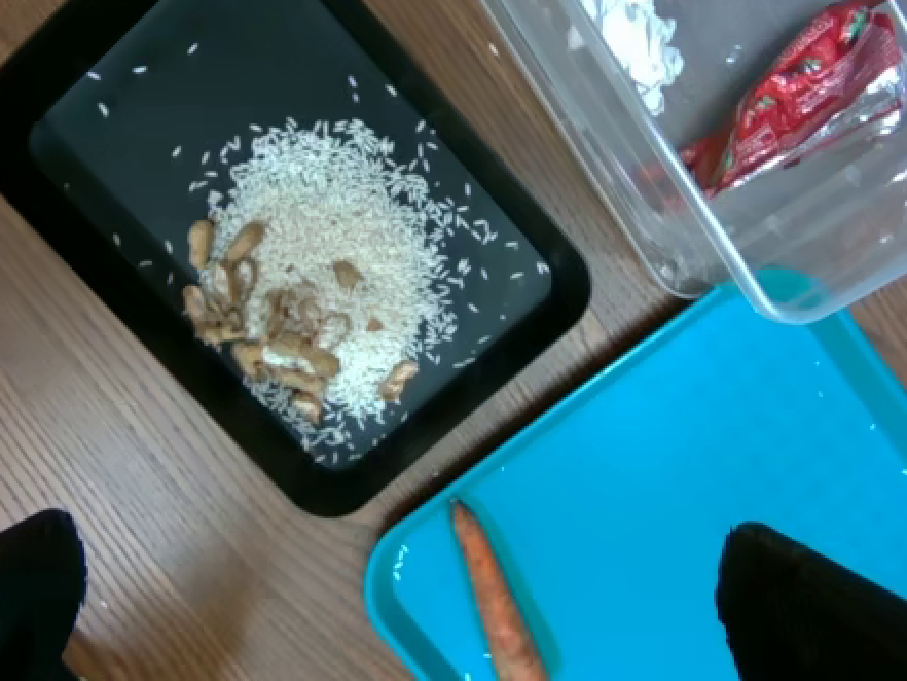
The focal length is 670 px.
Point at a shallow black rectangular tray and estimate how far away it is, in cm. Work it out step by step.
Pixel: (52, 159)
Edge pixels: (136, 332), (418, 71)
Apparent size = √((418 - 136)² + (332 - 71)²) = 384 px
Actual size ≈ 19.6 cm
Distance = focal length · actual size / apparent size = 670 · 19.6 / 384 = 34.2 cm
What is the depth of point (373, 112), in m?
0.35
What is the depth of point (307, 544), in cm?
37.9
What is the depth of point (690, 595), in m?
0.38
